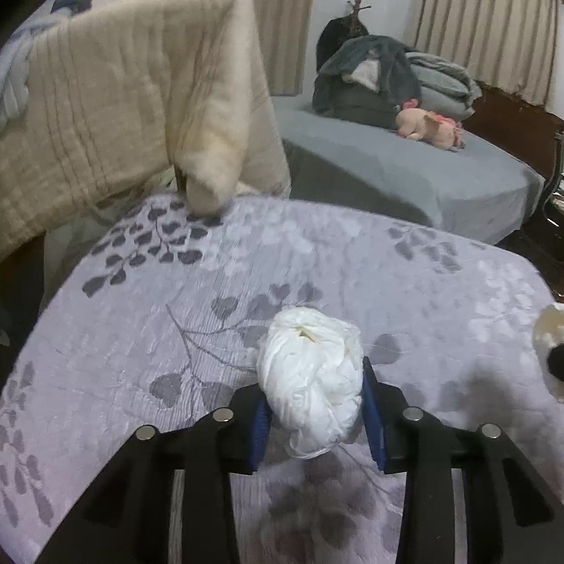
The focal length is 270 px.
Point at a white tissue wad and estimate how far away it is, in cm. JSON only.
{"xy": [311, 353], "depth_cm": 9.5}
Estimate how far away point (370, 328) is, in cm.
19.5
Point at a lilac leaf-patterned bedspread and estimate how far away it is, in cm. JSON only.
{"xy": [154, 328], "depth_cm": 16.9}
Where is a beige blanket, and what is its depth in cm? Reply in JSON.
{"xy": [122, 118], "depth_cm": 19.4}
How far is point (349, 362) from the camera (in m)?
0.10
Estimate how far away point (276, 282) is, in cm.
21.5
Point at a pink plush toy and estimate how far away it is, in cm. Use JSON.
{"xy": [417, 124], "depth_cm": 87.5}
